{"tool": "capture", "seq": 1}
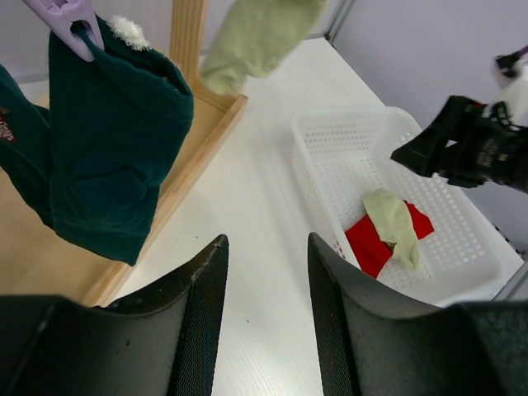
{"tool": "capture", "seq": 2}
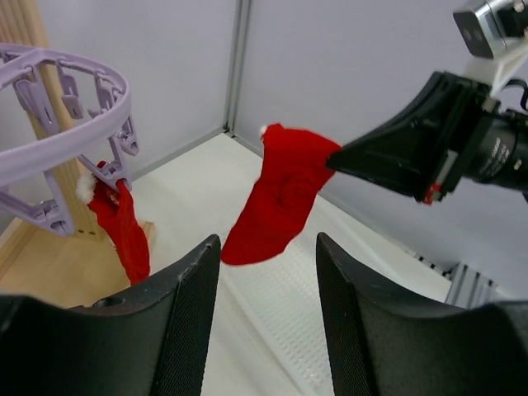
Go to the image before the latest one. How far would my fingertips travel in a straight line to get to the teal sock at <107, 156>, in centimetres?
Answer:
11
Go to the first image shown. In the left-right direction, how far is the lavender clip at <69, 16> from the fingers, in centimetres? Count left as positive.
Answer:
9
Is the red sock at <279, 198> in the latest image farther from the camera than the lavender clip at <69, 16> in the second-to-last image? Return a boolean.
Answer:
True
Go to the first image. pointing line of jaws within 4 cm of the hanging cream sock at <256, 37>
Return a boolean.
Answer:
True
